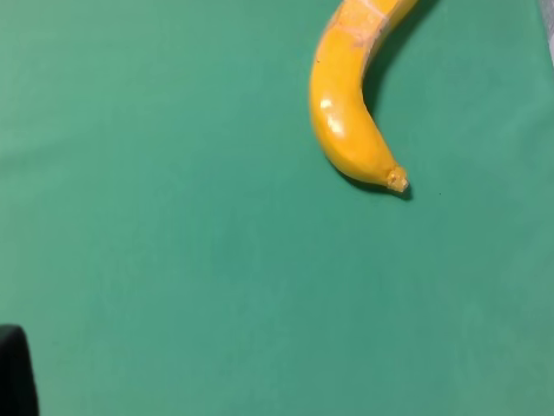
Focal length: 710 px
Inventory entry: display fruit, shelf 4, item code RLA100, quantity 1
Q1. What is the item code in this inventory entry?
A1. The item code is RLA100.

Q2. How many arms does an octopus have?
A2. An octopus has eight arms.

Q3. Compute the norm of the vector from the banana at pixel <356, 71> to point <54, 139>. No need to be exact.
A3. 7 inches.

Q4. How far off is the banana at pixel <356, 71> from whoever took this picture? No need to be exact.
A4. 16 inches.

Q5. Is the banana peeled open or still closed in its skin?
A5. The part of the banana in view looks closed, not peeled open.

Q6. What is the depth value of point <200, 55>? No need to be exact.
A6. 18 inches.

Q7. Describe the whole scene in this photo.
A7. A yellow banana, cut off by the top edge of the photo, lies on a mostly empty green surface. A dark shape pokes in at the lower left edge, and a bit of something grey shows at the top right corner.

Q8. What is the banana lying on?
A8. The banana is lying on a smooth green surface.

